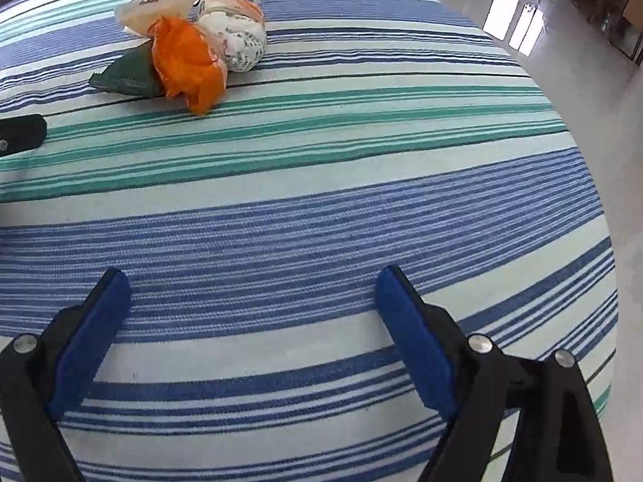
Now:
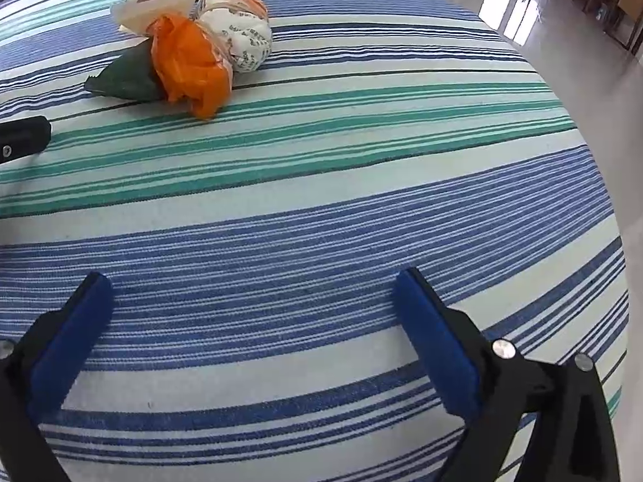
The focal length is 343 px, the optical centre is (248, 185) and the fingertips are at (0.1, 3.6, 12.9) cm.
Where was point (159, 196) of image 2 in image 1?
[154, 184]
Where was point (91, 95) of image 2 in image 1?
[95, 91]
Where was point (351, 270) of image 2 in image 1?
[331, 255]
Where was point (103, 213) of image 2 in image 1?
[100, 198]
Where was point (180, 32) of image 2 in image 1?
[178, 33]
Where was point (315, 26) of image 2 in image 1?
[310, 30]
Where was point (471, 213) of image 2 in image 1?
[453, 207]
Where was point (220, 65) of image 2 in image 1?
[215, 64]
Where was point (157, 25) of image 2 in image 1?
[157, 26]
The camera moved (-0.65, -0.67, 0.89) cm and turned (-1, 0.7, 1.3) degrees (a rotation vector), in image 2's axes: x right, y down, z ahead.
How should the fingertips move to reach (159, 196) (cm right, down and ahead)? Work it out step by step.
Match in image 1: (154, 184)
Lens distortion: small
With the camera's turn undone = (154, 184) rotated by (1, -0.7, -1.3) degrees = (149, 180)
Disparity in y = 180 - 196 = -16 px
Pixels from centre = 180 - 185 = -5 px
Depth = (focal length * move down - pixels from centre * move ahead) / disparity = (343 * (-0.67) - (-5) * 0.89) / (-16) = (-229.81 - (-4.45)) / (-16) = -225.36 / (-16) = 14.1 cm
Right of the camera = (x - centre x) * depth / focal length = (159 - 248) * 14.1 / 343 = -3.7 cm
Down from the camera = (y - centre y) * depth / focal length = (196 - 185) * 14.1 / 343 = 0.5 cm
From the fingertips = (right, down, depth) - fingertips = (-3.7, 0.5, 14.1) - (0.1, 3.6, 12.9) = (-3.8, -3.1, 1.2) cm
If I closed now, would that point be between the fingertips? no
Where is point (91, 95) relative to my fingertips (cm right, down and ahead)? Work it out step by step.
Match in image 1: (95, 91)
Lens distortion: too large to triangulate
Depth by eye ≈ 17.4 cm
Right of the camera ≈ -8.9 cm
Down from the camera ≈ -5.1 cm
From the fingertips = (right, down, depth) - fingertips = (-8.9, -5.1, 17.4) - (0.1, 3.6, 12.9) = (-9.0, -8.7, 4.5) cm
If I closed now, would that point be between the fingertips? no
